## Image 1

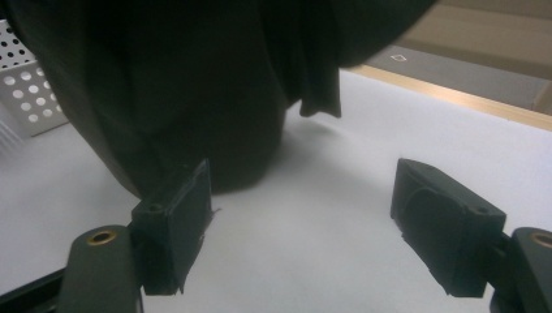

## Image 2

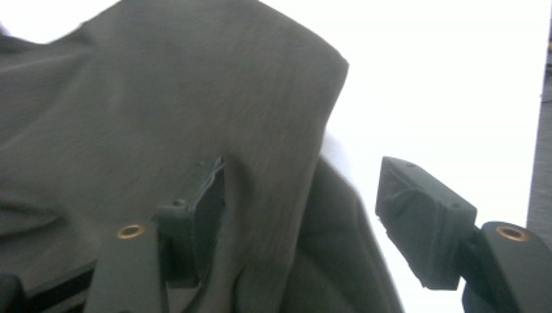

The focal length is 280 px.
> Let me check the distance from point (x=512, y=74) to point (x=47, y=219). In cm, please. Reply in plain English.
Measured in 3D, the distance from point (x=512, y=74) to point (x=47, y=219) is 38.0 centimeters.
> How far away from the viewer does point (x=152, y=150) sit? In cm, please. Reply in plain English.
Seen from the camera, point (x=152, y=150) lies at a depth of 22.4 centimeters.
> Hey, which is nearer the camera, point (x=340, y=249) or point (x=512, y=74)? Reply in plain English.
Out of point (x=340, y=249) and point (x=512, y=74), closest to the camera is point (x=340, y=249).
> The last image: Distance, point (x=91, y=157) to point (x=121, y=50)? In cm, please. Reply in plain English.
The segment joining point (x=91, y=157) and point (x=121, y=50) has a length of 9.5 centimeters.
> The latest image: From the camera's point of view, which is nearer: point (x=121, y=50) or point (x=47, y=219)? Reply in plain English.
In the depth comparison of point (x=121, y=50) and point (x=47, y=219), the closer one is point (x=47, y=219).
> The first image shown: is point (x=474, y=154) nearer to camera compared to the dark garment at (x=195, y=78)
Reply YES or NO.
NO.
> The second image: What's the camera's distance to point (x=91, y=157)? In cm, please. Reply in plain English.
The distance from the camera to point (x=91, y=157) comes out to 22.5 centimeters.
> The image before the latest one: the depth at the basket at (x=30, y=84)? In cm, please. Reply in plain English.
The distance from the camera to the basket at (x=30, y=84) is 32.1 centimeters.
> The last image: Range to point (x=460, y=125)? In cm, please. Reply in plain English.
The depth of point (x=460, y=125) is 21.6 centimeters.
